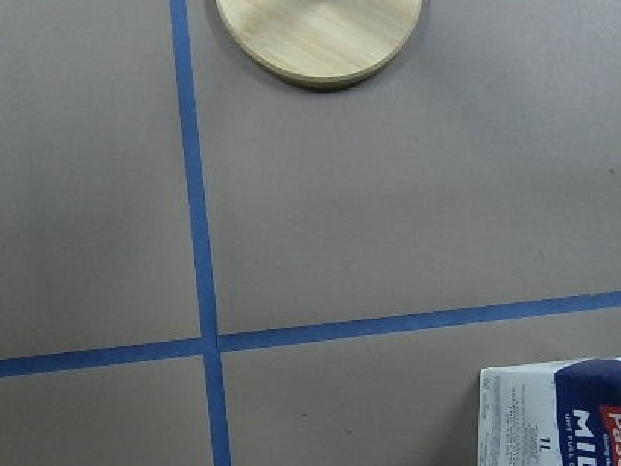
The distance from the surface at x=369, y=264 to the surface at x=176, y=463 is 0.159 metres.
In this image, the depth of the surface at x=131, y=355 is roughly 0.405 metres.
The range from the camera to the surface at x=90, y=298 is 0.408 metres.
